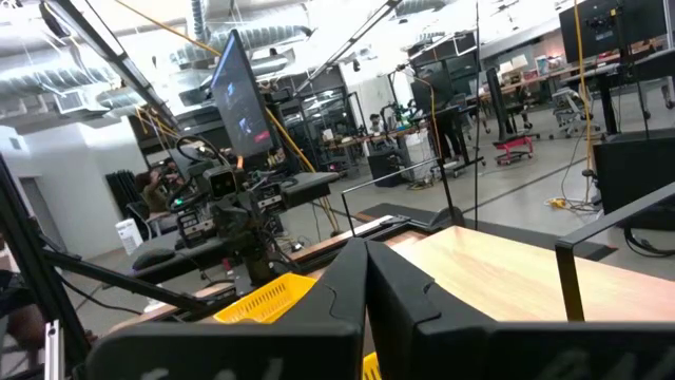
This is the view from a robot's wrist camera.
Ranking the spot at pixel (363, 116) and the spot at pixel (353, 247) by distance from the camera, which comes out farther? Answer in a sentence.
It's the spot at pixel (363, 116).
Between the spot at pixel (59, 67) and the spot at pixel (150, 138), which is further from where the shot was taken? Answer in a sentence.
That's the spot at pixel (150, 138).
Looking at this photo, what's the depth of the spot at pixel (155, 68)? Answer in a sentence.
That's 4.27 meters.
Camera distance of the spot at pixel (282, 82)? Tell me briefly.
About 5.14 meters from the camera.
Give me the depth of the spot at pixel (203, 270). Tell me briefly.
Roughly 1.03 meters from the viewpoint.
